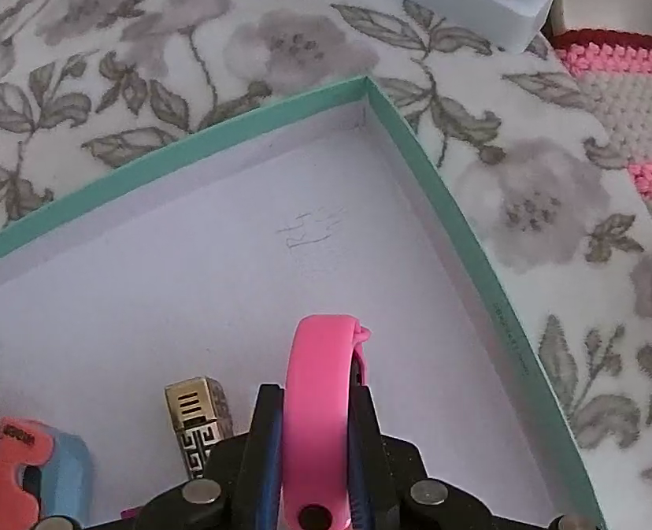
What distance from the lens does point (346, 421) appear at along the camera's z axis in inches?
4.02

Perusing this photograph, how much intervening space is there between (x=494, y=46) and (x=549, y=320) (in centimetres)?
14.3

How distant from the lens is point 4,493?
0.139 metres

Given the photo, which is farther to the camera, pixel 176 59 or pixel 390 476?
pixel 176 59

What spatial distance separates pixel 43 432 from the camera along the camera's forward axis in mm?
147

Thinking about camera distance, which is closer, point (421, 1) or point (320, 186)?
point (320, 186)

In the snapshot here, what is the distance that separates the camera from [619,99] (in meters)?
0.223

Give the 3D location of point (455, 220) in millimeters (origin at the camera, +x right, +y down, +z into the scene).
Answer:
(45, -16, 164)

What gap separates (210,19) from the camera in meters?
0.238

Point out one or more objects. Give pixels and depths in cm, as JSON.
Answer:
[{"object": "pink wristband", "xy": [312, 426], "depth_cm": 10.3}]

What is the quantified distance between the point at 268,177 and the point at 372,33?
0.100 m

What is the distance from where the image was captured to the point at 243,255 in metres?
0.188

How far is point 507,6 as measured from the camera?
20.1 centimetres

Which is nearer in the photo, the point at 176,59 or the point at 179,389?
the point at 179,389

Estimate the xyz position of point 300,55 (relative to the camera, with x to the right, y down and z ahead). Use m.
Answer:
(-0.012, -0.104, 0.225)

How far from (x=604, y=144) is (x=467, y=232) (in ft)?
0.354

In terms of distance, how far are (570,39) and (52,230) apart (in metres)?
0.283

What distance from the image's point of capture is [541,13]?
20.5 cm
